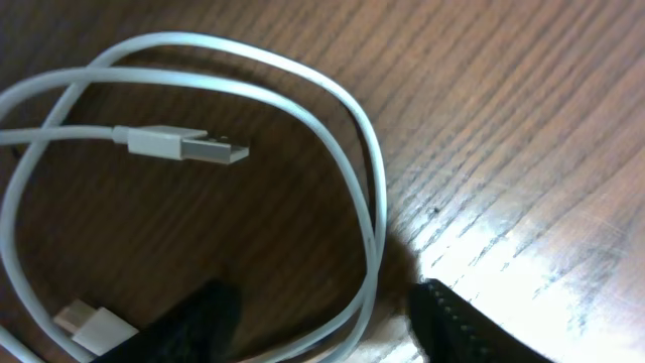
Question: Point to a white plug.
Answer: (x=96, y=323)

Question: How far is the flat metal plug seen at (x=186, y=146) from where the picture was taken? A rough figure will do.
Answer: 8 centimeters

